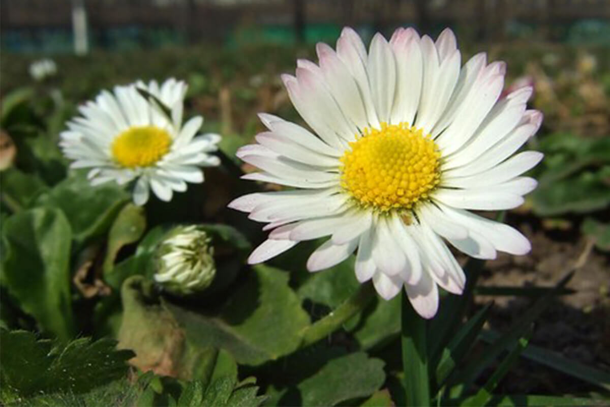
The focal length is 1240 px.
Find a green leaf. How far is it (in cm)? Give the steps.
Position in the image: (250, 319)
Edge pixels: (187, 333), (302, 309)
Size in the image = sqrt((302 - 187)^2 + (333 - 309)^2) = 117 px
Real size: about 1.1 cm
Distance from the camera = focal length * real size / size in the image = 1240 * 1.1 / 117 = 11.7 cm
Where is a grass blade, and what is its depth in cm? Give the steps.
Position in the image: (508, 339)
Edge pixels: (461, 394), (573, 272)
Size in the image = sqrt((573 - 461)^2 + (394 - 272)^2) = 166 px
Real size: about 1.5 cm
Distance from the camera = focal length * real size / size in the image = 1240 * 1.5 / 166 = 11.2 cm
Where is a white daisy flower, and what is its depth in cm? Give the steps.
Position in the image: (395, 162)
Edge pixels: (229, 204), (539, 125)
Size in the image = sqrt((539 - 229)^2 + (204 - 125)^2) = 320 px
Real size: about 2.5 cm
Distance from the camera = focal length * real size / size in the image = 1240 * 2.5 / 320 = 9.7 cm
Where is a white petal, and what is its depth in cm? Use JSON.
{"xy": [357, 68], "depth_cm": 9.9}
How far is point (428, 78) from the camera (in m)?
0.10
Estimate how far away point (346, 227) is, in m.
0.09
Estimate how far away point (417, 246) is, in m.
0.09
